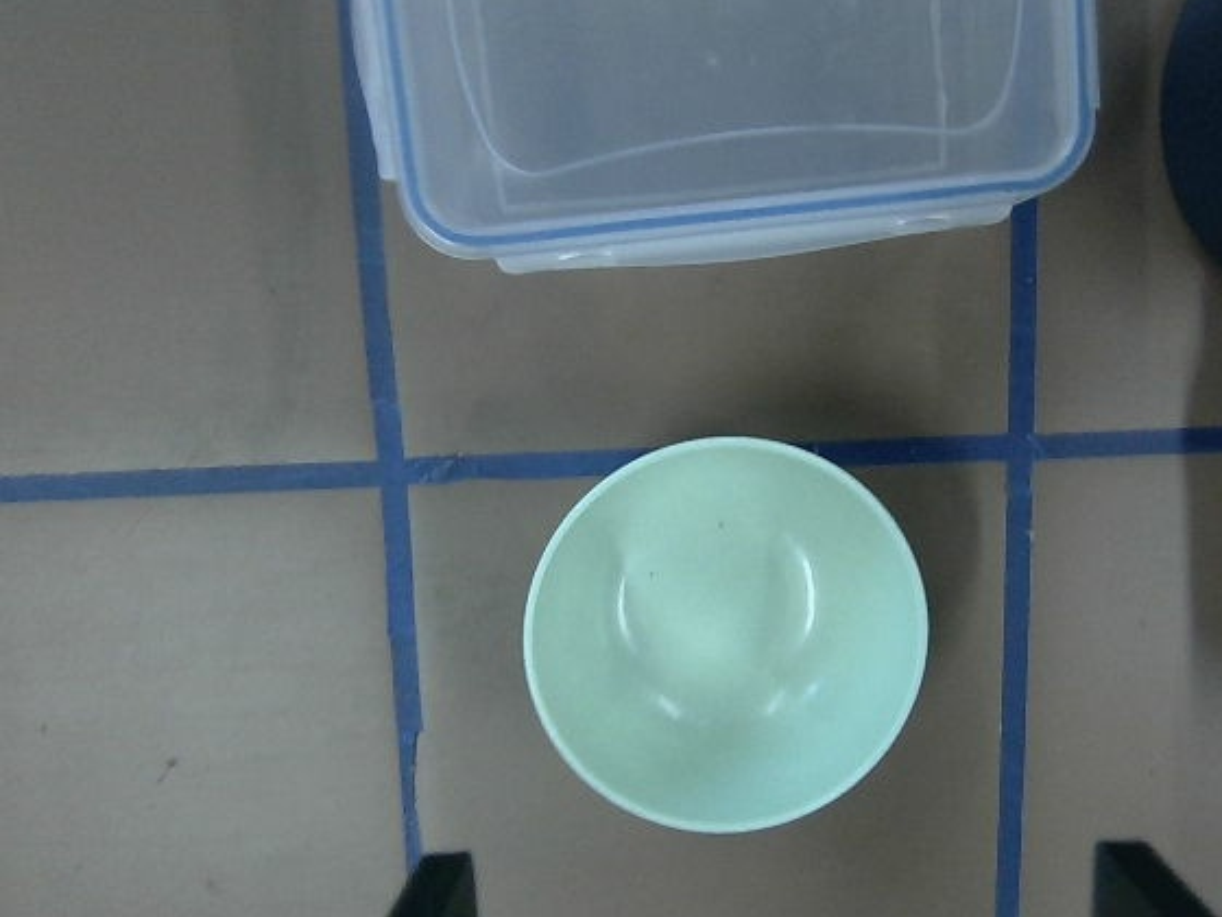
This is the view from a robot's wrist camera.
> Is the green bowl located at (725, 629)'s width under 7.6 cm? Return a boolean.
False
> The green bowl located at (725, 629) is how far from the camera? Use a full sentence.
Along the camera's viewing axis, the green bowl located at (725, 629) is 392 mm out.
